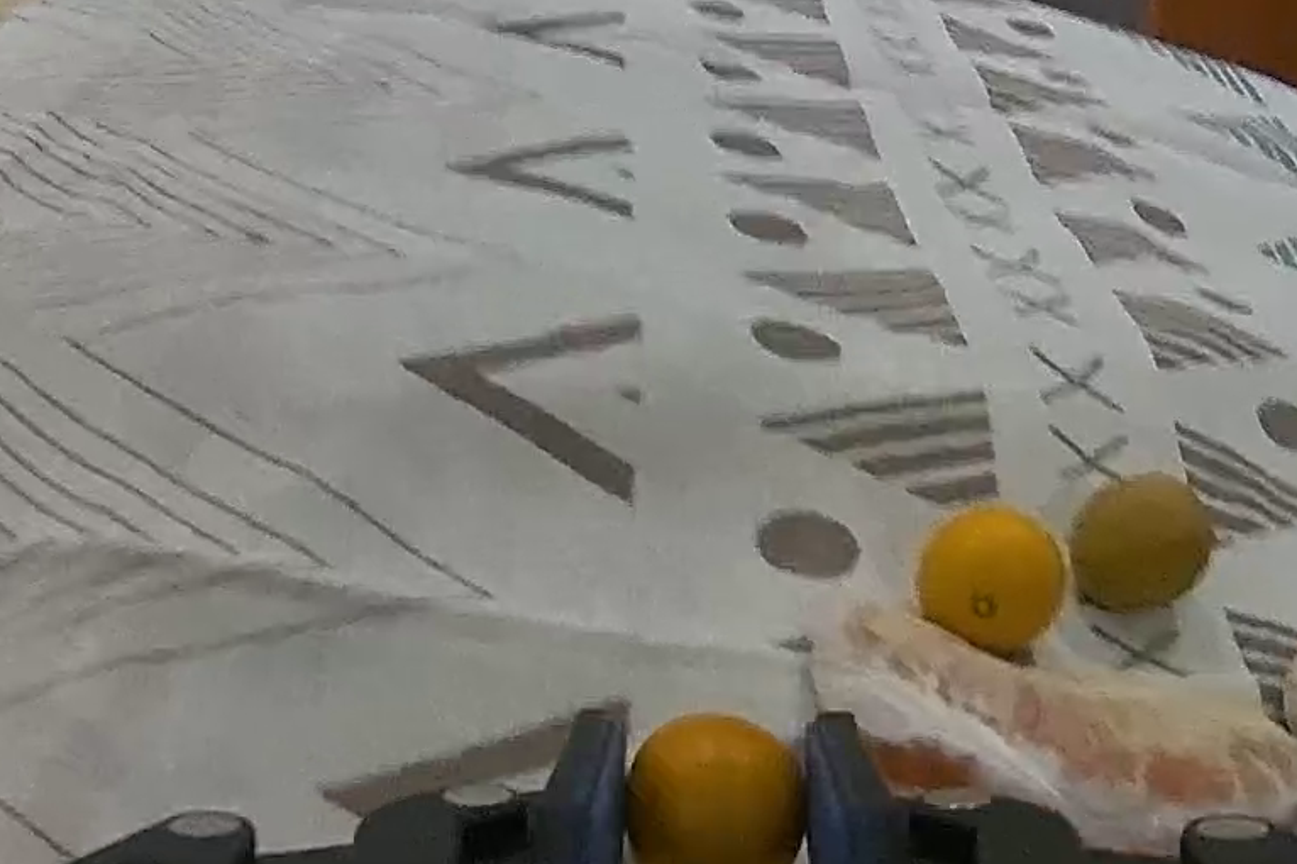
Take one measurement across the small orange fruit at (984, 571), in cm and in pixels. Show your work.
Real size ≈ 2.5 cm
Edges: (927, 542), (1058, 608)
Size in the image = √((1058 - 927)² + (608 - 542)²) = 147 px
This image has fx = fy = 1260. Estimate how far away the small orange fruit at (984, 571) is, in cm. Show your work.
Distance from the camera = focal length · real size / size in the image = 1260 · 2.5 / 147 = 21.4 cm
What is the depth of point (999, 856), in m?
0.09
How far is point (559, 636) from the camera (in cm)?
18.9
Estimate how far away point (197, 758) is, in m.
0.16
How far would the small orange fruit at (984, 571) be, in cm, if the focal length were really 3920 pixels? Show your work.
Distance from the camera = focal length · real size / size in the image = 3920 · 2.5 / 147 = 66.7 cm
